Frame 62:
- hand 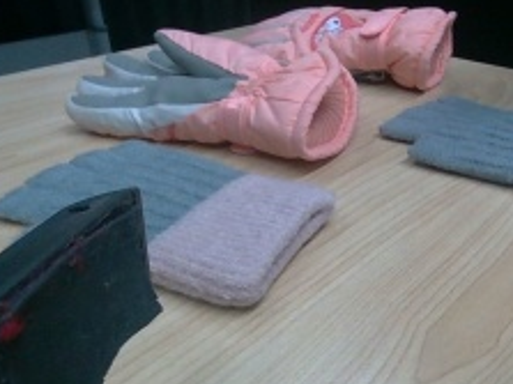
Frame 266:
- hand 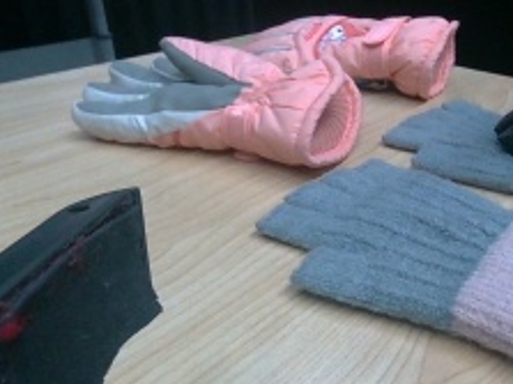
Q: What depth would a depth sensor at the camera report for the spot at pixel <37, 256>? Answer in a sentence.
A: The photo places the spot at pixel <37, 256> at a depth of 72 mm.
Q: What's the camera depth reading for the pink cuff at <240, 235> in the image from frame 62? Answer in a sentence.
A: The camera is separated from the pink cuff at <240, 235> in the image from frame 62 by 213 mm.
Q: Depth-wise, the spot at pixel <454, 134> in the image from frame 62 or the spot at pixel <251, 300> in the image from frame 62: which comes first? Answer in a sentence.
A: Comparing how far the spot at pixel <454, 134> in the image from frame 62 and the spot at pixel <251, 300> in the image from frame 62 are from the camera, the nearer is the spot at pixel <251, 300> in the image from frame 62.
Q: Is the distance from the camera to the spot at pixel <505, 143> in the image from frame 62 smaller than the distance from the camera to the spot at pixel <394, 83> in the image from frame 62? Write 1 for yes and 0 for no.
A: 1
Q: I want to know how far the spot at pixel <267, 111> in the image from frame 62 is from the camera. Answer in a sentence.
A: The estimated depth of the spot at pixel <267, 111> in the image from frame 62 from the camera is 284 mm.
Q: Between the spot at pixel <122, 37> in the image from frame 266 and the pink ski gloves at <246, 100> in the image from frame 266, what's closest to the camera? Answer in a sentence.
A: In the comparison between the spot at pixel <122, 37> in the image from frame 266 and the pink ski gloves at <246, 100> in the image from frame 266, the closer to the camera is the pink ski gloves at <246, 100> in the image from frame 266.
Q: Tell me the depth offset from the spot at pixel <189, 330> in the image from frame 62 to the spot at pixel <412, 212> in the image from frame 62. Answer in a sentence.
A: The additional distance from the camera to the spot at pixel <412, 212> in the image from frame 62, beyond the spot at pixel <189, 330> in the image from frame 62, is 55 mm.
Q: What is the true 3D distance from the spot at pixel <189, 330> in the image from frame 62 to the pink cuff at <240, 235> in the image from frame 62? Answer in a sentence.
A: Between the spot at pixel <189, 330> in the image from frame 62 and the pink cuff at <240, 235> in the image from frame 62, the distance is 45 mm.
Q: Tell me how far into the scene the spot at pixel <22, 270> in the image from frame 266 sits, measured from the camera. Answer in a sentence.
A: The distance between the lens and the spot at pixel <22, 270> in the image from frame 266 is 69 mm.
